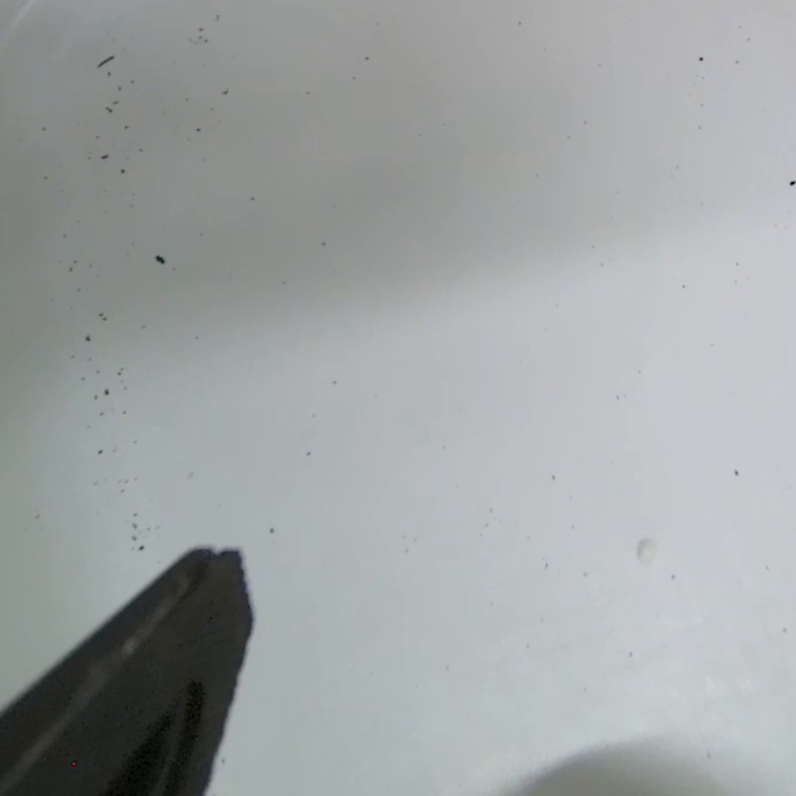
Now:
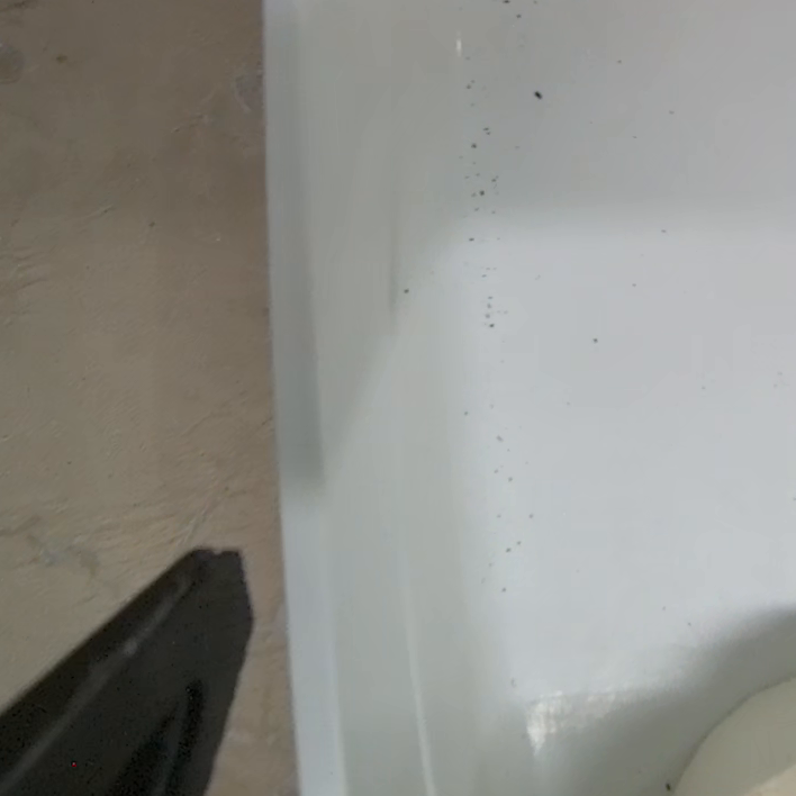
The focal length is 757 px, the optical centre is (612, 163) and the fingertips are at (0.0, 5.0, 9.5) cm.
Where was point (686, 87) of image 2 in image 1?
[339, 209]
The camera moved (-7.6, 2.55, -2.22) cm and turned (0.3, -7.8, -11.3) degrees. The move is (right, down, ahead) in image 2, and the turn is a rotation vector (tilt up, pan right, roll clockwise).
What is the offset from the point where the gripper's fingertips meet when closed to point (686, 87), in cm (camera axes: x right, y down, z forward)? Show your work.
In image 1: (339, 209)
Lens distortion: small
With the camera's turn undone = (339, 209) rotated by (-0.3, 7.8, 11.3) degrees = (446, 169)
Disparity in x = 446 − 686 = -240 px
Pixels from centre = 446 − 612 = -166 px
Depth = (focal length × move right − pixels from centre × move ahead) ÷ disparity = (757 × (-7.6) − (-166) × (-2.22)) ÷ (-240) = (-5753.2 − 368.52) ÷ (-240) = -6121.72 ÷ (-240) = 25.5 cm
Right of the camera ≈ 2.5 cm
Down from the camera ≈ -2.4 cm
From the fingertips = (right, down, depth) − fingertips = (2.5, -2.4, 25.5) − (0.0, 5.0, 9.5) = (2.5, -7.4, 16.0) cm
If I closed now, would that point be between the fingertips? no
